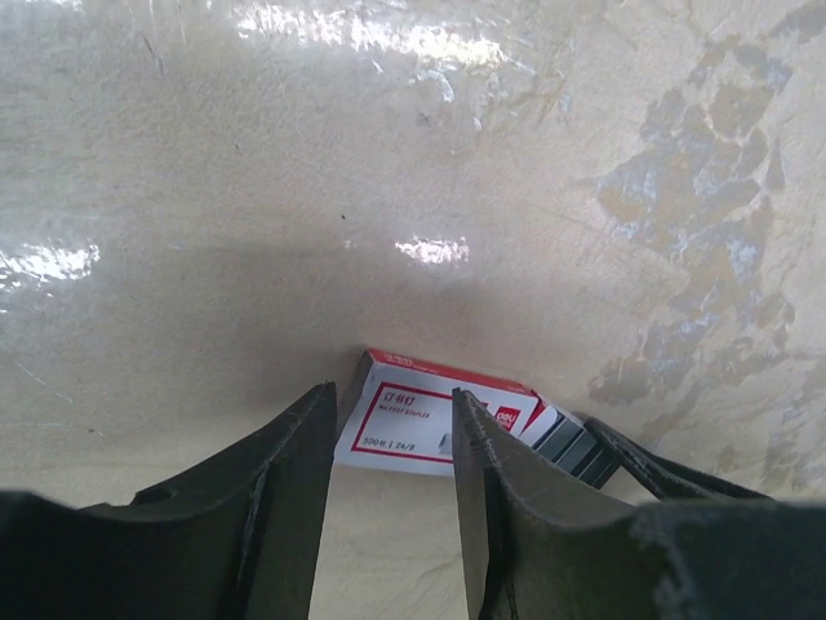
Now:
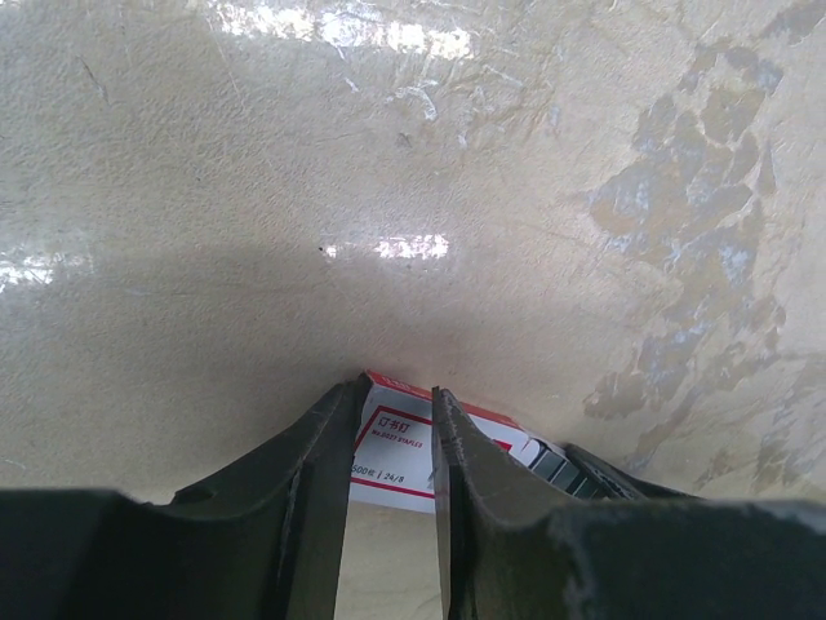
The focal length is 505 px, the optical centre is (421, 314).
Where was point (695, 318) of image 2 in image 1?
[701, 309]
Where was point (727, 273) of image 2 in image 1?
[734, 266]
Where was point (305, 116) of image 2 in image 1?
[334, 94]
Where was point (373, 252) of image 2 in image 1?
[391, 223]
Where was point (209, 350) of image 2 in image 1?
[238, 305]
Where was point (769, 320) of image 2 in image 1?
[778, 318]
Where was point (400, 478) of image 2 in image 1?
[411, 446]
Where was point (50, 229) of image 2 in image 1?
[107, 184]
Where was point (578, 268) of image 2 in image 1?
[586, 251]
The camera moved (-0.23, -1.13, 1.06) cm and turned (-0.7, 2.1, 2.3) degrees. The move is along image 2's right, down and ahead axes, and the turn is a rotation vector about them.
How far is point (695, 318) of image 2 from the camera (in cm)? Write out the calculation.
In image 1: (701, 309)
Lens distortion: small
Corrected for the turn = (701, 309) rotated by (0.7, -2.1, -2.3) degrees = (677, 292)
Parallax in y = 292 − 318 = -26 px
Pixels from centre = 292 − 314 = -22 px
Depth = (focal length × move down − pixels from centre × move ahead) ÷ parallax = (505 × (-1.13) − (-22) × 1.06) ÷ (-26) = (-570.65 − (-23.32)) ÷ (-26) = -547.33 ÷ (-26) = 21.1 cm
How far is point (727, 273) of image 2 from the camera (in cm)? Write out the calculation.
In image 1: (734, 266)
Lens distortion: small
Corrected for the turn = (734, 266) rotated by (0.7, -2.1, -2.3) degrees = (707, 249)
Parallax in y = 249 − 273 = -24 px
Pixels from centre = 249 − 314 = -65 px
Depth = (focal length × move down − pixels from centre × move ahead) ÷ parallax = (505 × (-1.13) − (-65) × 1.06) ÷ (-24) = (-570.65 − (-68.9)) ÷ (-24) = -501.75 ÷ (-24) = 20.9 cm
